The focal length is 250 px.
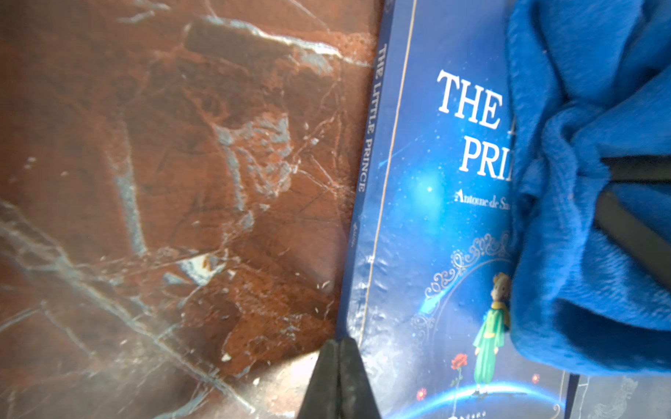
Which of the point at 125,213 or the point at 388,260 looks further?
the point at 388,260

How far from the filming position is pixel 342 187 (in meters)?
0.096

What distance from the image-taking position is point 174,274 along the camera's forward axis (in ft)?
0.265

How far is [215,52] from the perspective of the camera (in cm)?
7.7

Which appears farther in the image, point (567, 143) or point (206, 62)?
point (567, 143)

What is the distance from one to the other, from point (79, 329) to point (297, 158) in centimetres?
8.2

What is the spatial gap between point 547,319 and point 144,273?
161 mm

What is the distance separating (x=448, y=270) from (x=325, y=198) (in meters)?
0.066

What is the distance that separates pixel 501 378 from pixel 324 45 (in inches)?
7.03

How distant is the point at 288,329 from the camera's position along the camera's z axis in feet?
0.314

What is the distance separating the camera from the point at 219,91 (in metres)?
0.079

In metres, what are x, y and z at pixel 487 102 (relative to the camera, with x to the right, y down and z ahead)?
(0.068, -0.045, 0.109)

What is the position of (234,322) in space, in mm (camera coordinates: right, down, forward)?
(-36, 38, 89)

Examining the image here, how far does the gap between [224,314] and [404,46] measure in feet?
0.372

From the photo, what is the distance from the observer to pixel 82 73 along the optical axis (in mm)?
68

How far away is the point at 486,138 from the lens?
0.112m

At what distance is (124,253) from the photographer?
0.076 metres

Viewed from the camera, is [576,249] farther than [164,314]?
Yes

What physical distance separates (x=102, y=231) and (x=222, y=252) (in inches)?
1.30

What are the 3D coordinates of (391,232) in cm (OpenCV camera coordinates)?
(2.3, 0.9, 10.1)

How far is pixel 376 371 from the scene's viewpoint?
0.106 metres
